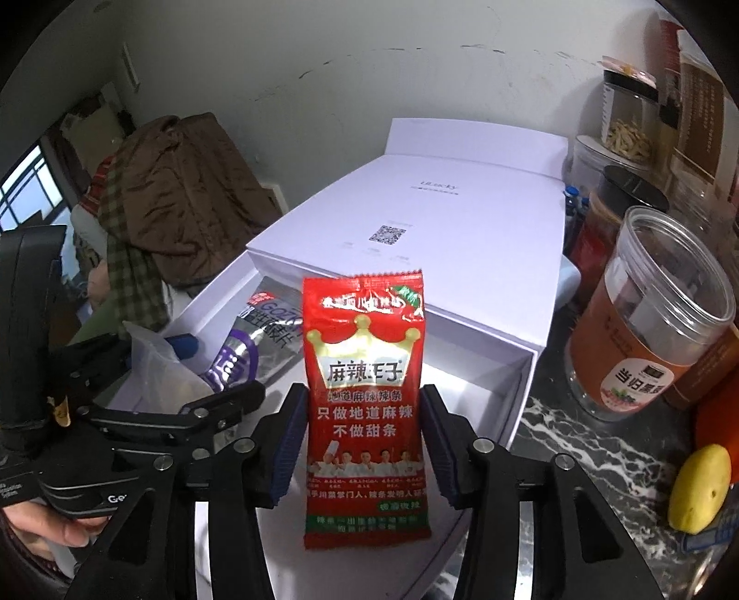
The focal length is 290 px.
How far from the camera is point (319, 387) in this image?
0.118 m

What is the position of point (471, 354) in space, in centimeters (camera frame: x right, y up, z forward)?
(5.7, -2.1, 14.5)

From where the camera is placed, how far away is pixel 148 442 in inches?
3.25

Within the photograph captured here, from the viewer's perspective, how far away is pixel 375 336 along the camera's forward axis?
12.9cm

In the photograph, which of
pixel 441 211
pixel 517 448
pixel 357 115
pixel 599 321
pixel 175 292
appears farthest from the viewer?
pixel 175 292

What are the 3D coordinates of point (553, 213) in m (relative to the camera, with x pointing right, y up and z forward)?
(0.147, 0.079, 0.176)

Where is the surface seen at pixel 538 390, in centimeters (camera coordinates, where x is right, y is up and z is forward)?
(11.4, -4.9, 15.7)

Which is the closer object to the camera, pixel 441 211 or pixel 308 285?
pixel 308 285

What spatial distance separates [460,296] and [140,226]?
0.653 meters

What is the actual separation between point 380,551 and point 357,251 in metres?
0.180

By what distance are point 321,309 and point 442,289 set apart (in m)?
0.063

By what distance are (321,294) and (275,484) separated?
0.091 meters

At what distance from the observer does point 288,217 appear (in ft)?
0.774

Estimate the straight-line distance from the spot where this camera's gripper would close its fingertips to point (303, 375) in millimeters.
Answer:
79

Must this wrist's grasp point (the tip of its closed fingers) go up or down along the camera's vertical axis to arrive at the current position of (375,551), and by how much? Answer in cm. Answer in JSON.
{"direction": "down", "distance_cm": 9.1}

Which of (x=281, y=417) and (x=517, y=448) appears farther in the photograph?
(x=517, y=448)

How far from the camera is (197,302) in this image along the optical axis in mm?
195

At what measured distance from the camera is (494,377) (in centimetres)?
14.6

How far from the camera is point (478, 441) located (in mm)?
75

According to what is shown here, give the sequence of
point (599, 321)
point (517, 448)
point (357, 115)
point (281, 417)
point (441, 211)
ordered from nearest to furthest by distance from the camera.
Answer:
point (281, 417), point (599, 321), point (517, 448), point (441, 211), point (357, 115)

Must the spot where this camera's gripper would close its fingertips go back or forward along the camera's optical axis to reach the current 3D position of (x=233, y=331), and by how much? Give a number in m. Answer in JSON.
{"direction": "forward", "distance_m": 0.038}

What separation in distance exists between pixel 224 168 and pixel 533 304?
2.387 feet

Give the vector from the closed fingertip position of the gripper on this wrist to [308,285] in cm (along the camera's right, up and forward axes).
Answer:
(-2.9, 5.1, 0.9)

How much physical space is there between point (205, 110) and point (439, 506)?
41.68 inches

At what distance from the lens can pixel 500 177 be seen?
228 mm

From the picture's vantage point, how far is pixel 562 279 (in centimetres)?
17.0

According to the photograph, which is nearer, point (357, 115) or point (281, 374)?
point (281, 374)
